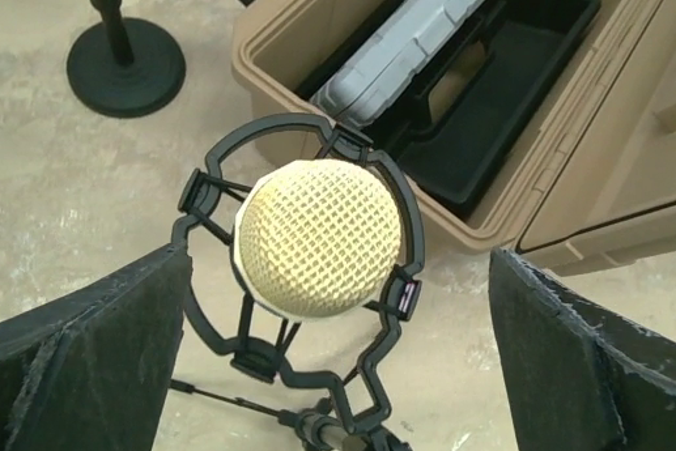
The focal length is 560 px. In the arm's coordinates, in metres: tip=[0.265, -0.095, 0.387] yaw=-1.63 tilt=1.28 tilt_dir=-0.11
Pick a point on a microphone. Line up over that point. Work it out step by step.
Microphone: pixel (318, 218)
Going straight down, the gripper lands at: (340, 256)
Offset right in the picture ≈ -0.007 m
Offset up in the picture ≈ 0.009 m
Picture right, in the arm's axes = (cos(yaw), sin(yaw)) = (cos(-1.63), sin(-1.63)) = (-0.059, -0.998)
Picture up, in the arm's axes = (-sin(yaw), cos(yaw)) = (0.998, -0.059)
Move = offset right × picture right + offset up × picture up = -0.007 × (-0.059, -0.998) + 0.009 × (0.998, -0.059) = (0.009, 0.006) m
New position = tip + move = (0.265, -0.095) + (0.009, 0.006) = (0.274, -0.089) m
Distance to move = √(0.009² + 0.006²) = 0.011 m
Lined up to begin with (within 0.02 m)? 0.011 < 0.02, so yes
